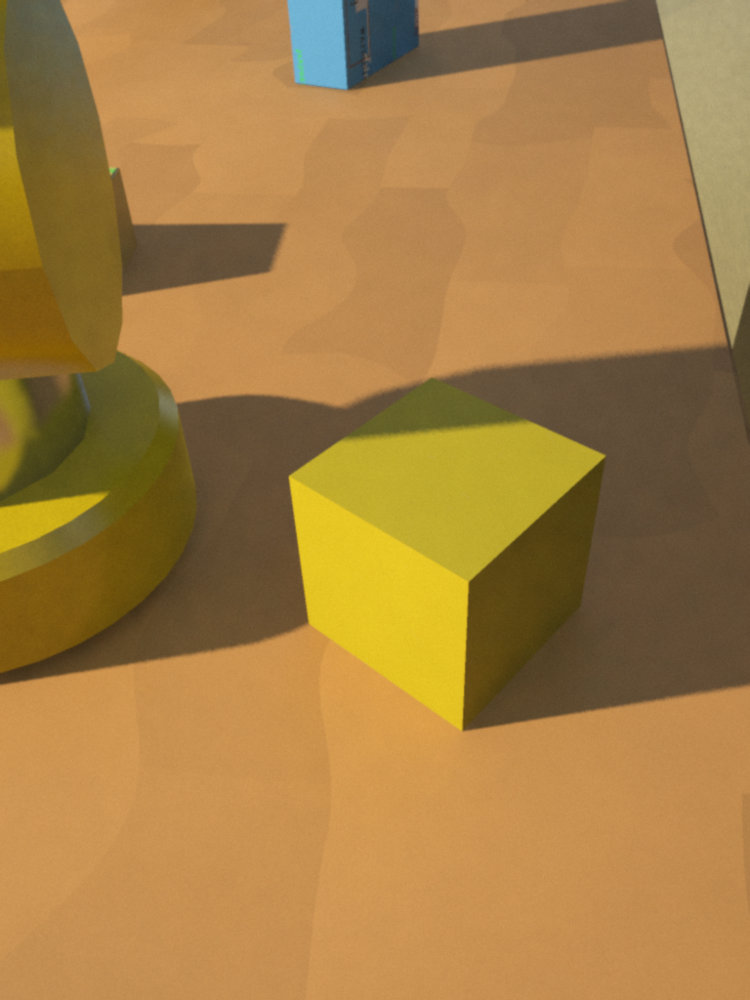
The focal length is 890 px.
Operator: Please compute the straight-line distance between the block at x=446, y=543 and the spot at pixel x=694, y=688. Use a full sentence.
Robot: Measured in 3D, the distance from the block at x=446, y=543 to the spot at pixel x=694, y=688 is 73 millimeters.
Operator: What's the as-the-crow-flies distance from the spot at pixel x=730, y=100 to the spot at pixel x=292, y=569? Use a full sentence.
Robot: A straight line from the spot at pixel x=730, y=100 to the spot at pixel x=292, y=569 would be 2955 millimeters long.
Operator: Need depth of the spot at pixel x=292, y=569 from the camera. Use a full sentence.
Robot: Looking through the camera, the spot at pixel x=292, y=569 is about 230 millimeters away.
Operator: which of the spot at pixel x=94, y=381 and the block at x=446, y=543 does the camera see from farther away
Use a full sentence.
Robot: In terms of distance to the camera, between the spot at pixel x=94, y=381 and the block at x=446, y=543 the larger belongs to the spot at pixel x=94, y=381.
